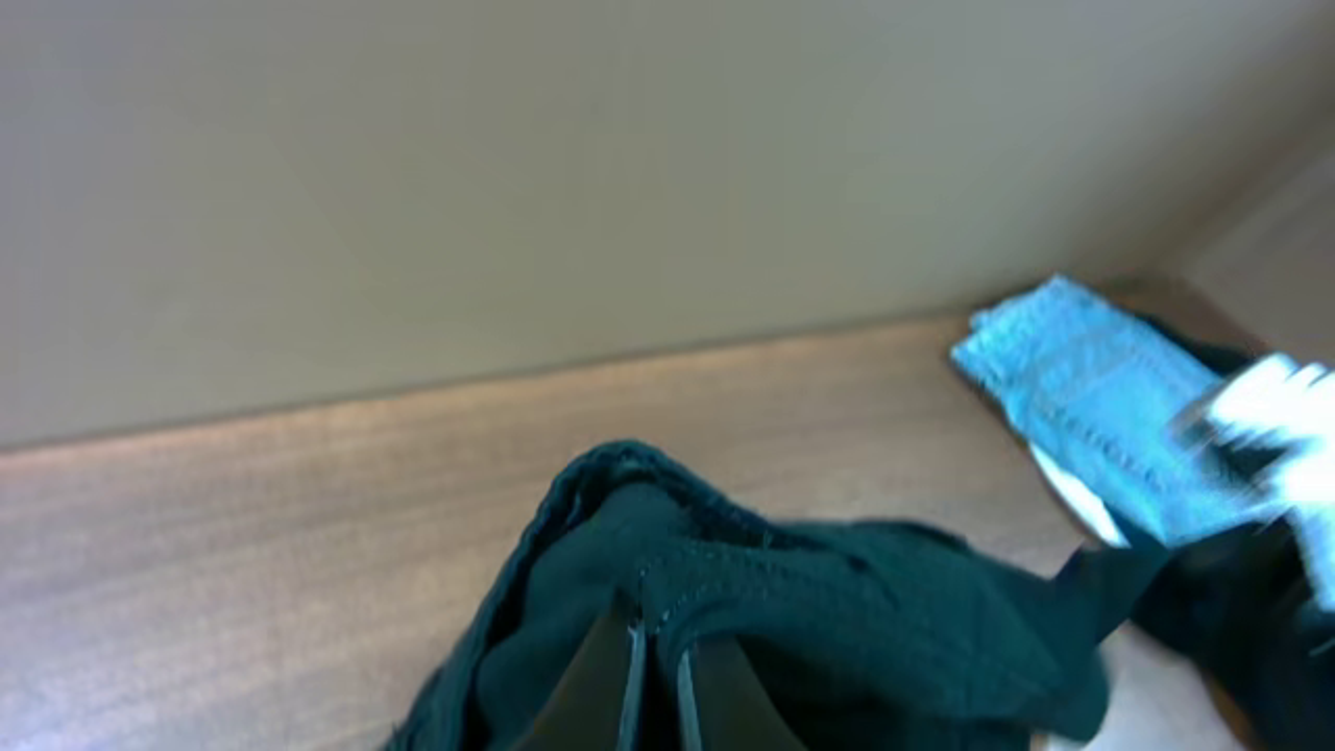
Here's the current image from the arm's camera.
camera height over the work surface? 0.395 m
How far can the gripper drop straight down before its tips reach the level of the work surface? 0.304 m
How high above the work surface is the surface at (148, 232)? 0.156 m
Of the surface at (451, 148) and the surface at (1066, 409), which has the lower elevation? the surface at (1066, 409)
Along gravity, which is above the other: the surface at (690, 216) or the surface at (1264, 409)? the surface at (1264, 409)
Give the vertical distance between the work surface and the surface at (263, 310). 0.096 m
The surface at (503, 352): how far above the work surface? 0.029 m
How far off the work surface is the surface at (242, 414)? 0.000 m
